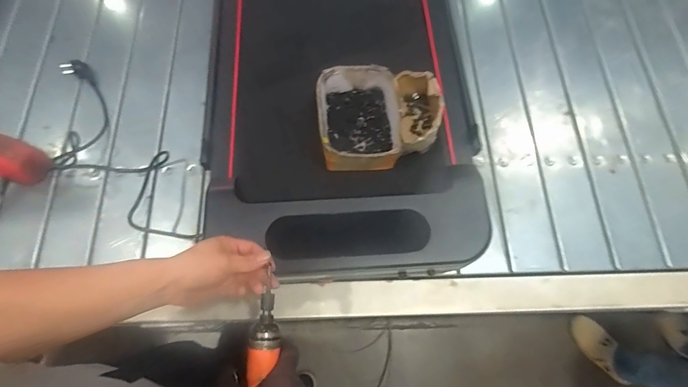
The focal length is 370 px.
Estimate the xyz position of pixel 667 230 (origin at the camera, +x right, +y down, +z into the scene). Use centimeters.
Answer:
(66.2, 7.6, 74.7)

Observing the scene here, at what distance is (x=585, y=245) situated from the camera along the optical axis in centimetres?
73.2

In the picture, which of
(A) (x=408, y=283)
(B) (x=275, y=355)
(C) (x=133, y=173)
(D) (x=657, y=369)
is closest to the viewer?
(B) (x=275, y=355)

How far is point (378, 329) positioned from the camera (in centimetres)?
141.1

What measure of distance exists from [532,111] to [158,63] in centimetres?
89.0

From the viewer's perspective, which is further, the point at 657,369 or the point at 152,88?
the point at 657,369

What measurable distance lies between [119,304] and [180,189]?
1.237 feet

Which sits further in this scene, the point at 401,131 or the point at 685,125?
the point at 685,125

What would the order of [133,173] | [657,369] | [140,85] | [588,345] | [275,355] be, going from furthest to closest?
[588,345] > [657,369] > [140,85] > [133,173] > [275,355]

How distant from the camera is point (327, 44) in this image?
1083 mm

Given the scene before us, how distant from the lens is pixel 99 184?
2.563 ft

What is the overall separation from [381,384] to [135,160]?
113.7cm

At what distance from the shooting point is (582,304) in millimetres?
677

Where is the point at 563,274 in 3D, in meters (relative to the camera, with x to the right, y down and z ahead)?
(0.423, 0.157, 0.705)

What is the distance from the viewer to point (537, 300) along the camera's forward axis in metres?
0.68

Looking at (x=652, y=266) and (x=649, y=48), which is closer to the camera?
(x=652, y=266)

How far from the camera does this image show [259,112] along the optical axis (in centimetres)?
72.2

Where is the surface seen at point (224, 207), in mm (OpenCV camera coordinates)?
(-209, 24, 636)

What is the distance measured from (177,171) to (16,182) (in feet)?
1.04

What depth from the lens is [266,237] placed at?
60.0cm

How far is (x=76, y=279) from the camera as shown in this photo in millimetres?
404

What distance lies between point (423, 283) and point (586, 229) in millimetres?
366

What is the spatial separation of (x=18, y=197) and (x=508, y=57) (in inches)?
45.23
